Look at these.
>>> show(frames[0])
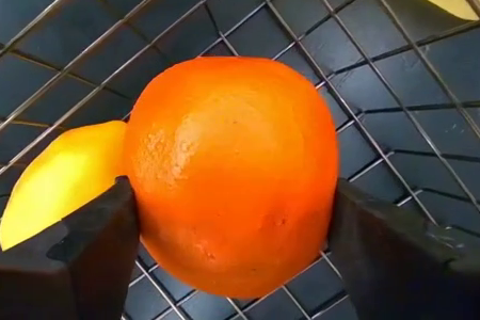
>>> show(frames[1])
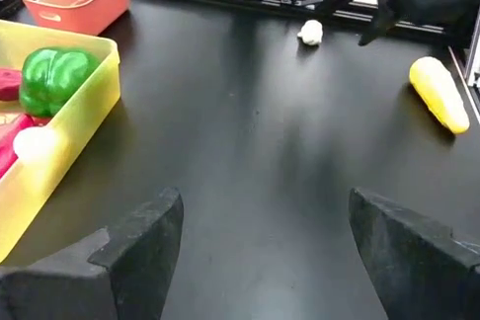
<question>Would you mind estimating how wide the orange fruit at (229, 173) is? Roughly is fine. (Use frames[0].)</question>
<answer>56 millimetres</answer>
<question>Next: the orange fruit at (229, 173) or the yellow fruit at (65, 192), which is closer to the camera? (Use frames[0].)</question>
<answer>The orange fruit</answer>
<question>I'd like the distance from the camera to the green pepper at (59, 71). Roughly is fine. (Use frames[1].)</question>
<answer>309 millimetres</answer>
